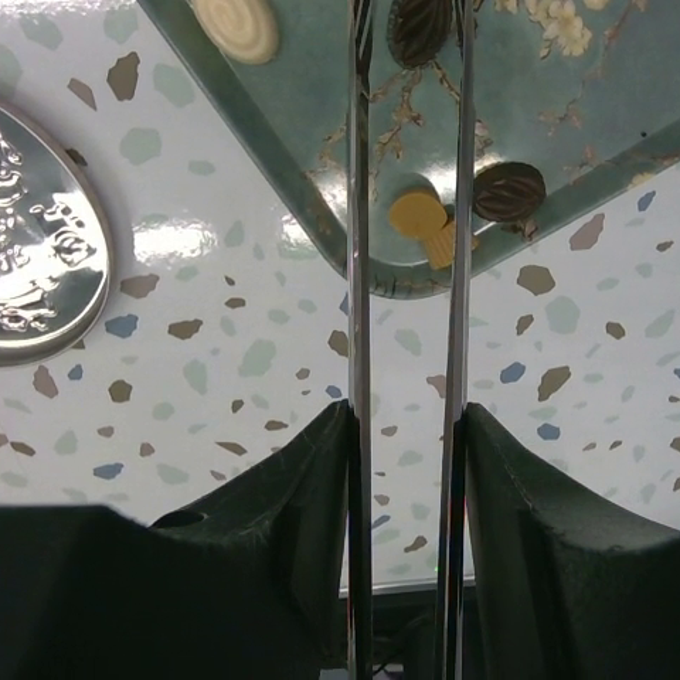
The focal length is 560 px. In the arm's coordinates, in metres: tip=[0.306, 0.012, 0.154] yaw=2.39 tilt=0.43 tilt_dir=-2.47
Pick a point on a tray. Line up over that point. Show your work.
Tray: at (666, 74)
Spot straight below the gripper: (390, 258)
Offset right in the image ≈ 0.122 m
Offset up in the image ≈ 0.083 m
Image right, in the arm's axes = (cos(yaw), sin(yaw)) = (cos(2.39), sin(2.39)) = (-0.731, 0.683)
Image up, in the arm's axes = (-sin(yaw), cos(yaw)) = (-0.683, -0.731)
Move = offset right × image right + offset up × image up = 0.122 × (-0.731, 0.683) + 0.083 × (-0.683, -0.731) = (-0.146, 0.023) m
Goal = tip + move = (0.306, 0.012) + (-0.146, 0.023) = (0.160, 0.035) m
Length of the move = √((-0.146)² + 0.023²) = 0.148 m
Lined up to begin with (within 0.02 m)? 0.148 ≥ 0.02, so no
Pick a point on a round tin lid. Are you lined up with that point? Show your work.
Round tin lid: at (27, 227)
Spot straight below the gripper: (390, 258)
Offset right in the image ≈ -0.171 m
Offset up in the image ≈ 0.019 m
Image right, in the arm's axes = (cos(yaw), sin(yaw)) = (cos(2.39), sin(2.39)) = (-0.731, 0.683)
Image up, in the arm's axes = (-sin(yaw), cos(yaw)) = (-0.683, -0.731)
Move = offset right × image right + offset up × image up = -0.171 × (-0.731, 0.683) + 0.019 × (-0.683, -0.731) = (0.112, -0.131) m
Goal = tip + move = (0.306, 0.012) + (0.112, -0.131) = (0.418, -0.119) m
Length of the move = √(0.112² + (-0.131)²) = 0.172 m
Lined up (within 0.02 m)? 0.172 ≥ 0.02, so no
